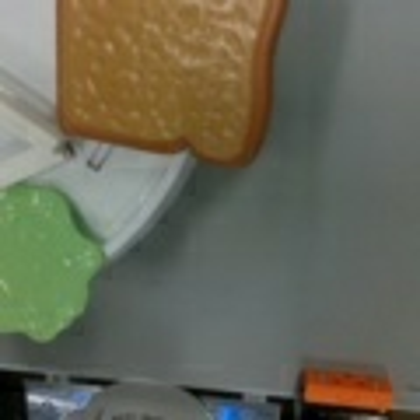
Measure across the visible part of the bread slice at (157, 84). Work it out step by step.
Physical size ≈ 8.3 cm
Edge pixels: (57, 84), (271, 84)
Size in the image = 271 - 57 = 214 px
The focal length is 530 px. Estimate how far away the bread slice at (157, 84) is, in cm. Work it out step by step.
Depth = focal length · physical size / size in the image = 530 · 8.3 / 214 = 20.6 cm
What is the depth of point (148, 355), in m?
0.369
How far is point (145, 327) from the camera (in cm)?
36.1
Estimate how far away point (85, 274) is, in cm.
23.8
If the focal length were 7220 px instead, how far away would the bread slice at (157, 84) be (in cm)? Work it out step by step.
Depth = focal length · physical size / size in the image = 7220 · 8.3 / 214 = 280.0 cm
